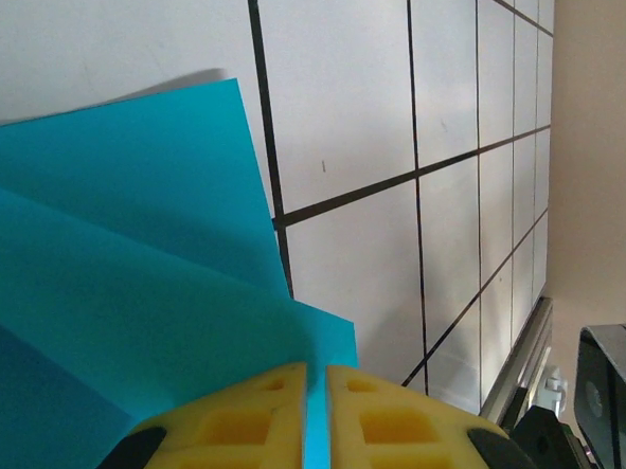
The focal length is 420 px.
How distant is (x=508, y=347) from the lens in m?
0.398

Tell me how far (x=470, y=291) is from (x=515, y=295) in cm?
14.9

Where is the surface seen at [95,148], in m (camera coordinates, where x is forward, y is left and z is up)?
(0.080, 0.042, 0.017)

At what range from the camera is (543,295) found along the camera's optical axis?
614 mm

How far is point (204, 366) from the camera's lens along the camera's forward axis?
0.254 feet

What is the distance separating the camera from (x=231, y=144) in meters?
0.106

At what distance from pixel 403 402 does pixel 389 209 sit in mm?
118

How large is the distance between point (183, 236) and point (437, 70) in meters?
0.173

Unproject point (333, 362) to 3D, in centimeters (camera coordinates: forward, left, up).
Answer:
(9.9, -0.5, -3.0)

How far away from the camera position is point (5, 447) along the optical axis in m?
0.070

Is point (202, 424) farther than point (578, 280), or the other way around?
point (578, 280)

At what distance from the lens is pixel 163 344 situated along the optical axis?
2.92 inches

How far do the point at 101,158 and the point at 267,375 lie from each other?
5.4cm

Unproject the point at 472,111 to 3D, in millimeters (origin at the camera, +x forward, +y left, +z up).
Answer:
(265, -101, 78)

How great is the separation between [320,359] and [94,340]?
0.156 feet

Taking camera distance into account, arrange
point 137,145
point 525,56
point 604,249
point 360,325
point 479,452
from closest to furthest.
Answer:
1. point 479,452
2. point 137,145
3. point 360,325
4. point 525,56
5. point 604,249

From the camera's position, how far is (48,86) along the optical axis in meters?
0.074

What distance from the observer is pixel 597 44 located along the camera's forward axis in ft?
1.644

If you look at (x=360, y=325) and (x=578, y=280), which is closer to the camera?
(x=360, y=325)

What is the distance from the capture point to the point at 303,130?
13.2 centimetres

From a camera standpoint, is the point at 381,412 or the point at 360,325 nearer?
the point at 381,412

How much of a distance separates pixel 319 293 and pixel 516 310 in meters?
0.339

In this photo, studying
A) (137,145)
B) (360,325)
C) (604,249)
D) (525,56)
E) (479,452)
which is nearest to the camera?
(479,452)
